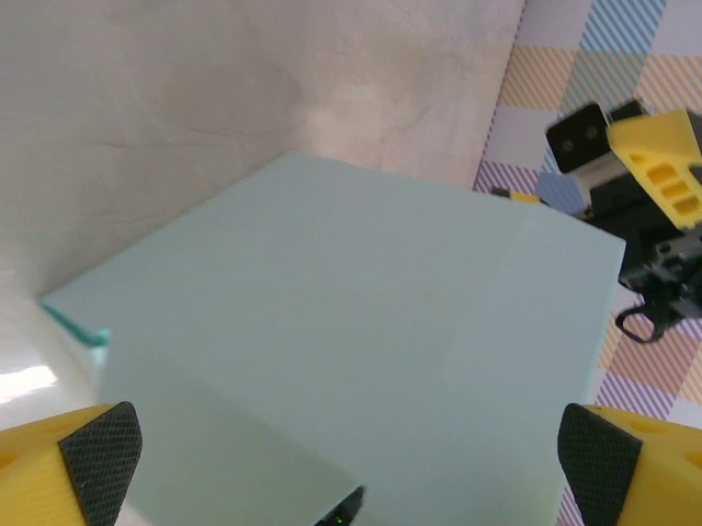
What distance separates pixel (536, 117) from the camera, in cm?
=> About 64.9 cm.
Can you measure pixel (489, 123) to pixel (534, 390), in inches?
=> About 21.9 in.
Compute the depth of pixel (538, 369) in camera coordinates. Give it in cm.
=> About 13.0 cm.
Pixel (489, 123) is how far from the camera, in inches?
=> About 23.9 in.
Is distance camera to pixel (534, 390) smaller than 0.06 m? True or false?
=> False.
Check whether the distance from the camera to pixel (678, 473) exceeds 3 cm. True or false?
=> True.
